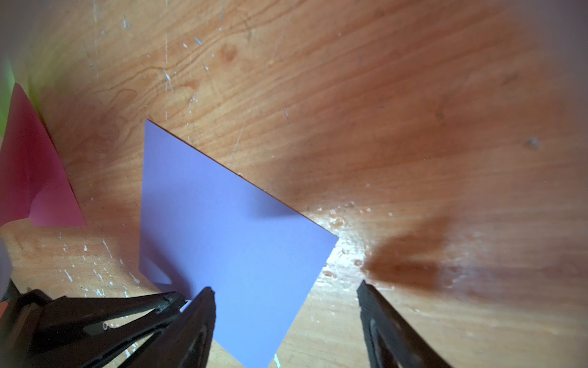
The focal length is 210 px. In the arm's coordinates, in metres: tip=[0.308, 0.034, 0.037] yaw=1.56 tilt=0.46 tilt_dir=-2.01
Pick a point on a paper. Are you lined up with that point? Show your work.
Paper: at (223, 238)
Where the gripper would land: (308, 263)
Error right in the image ≈ -0.061 m
Error up in the image ≈ 0.000 m
Image right, in the arm's axes = (cos(yaw), sin(yaw)) = (cos(1.56), sin(1.56)) = (0.011, 1.000)
Image up, in the arm's axes = (-sin(yaw), cos(yaw)) = (-1.000, 0.011)
Move = error right × image right + error up × image up = -0.061 × (0.011, 1.000) + 0.000 × (-1.000, 0.011) = (-0.001, -0.061) m
New position = tip + move = (0.308, 0.034) + (-0.001, -0.061) = (0.307, -0.027) m
Distance to move = √((-0.001)² + (-0.061)²) = 0.061 m
Lined up (within 0.02 m)? 0.061 ≥ 0.02, so no
